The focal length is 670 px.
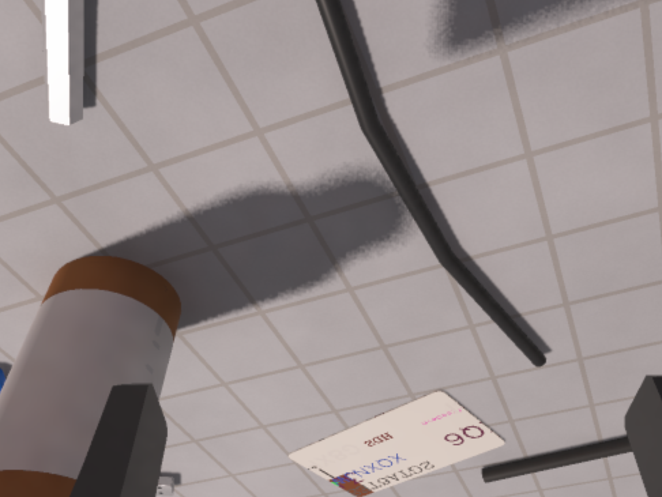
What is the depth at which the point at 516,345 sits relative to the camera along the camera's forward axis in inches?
9.46

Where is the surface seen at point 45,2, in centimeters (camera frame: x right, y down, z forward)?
(-6.4, -5.6, 15.6)

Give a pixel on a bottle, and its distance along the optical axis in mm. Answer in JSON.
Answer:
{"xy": [52, 420], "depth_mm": 179}

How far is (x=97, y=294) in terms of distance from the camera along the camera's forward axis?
211 millimetres

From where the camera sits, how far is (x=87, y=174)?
0.200m

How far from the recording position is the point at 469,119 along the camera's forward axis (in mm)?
182

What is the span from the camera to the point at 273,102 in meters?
0.181

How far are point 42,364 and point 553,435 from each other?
212 mm

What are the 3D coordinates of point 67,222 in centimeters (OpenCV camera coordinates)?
(-8.2, -0.8, 21.4)

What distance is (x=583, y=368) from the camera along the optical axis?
0.257 meters

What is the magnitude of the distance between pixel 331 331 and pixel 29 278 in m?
0.105

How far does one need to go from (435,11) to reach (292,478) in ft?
0.786

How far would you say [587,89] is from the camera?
17.4cm

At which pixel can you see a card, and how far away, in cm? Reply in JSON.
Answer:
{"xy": [398, 444], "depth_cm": 29.9}

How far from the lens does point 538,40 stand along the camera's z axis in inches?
6.50
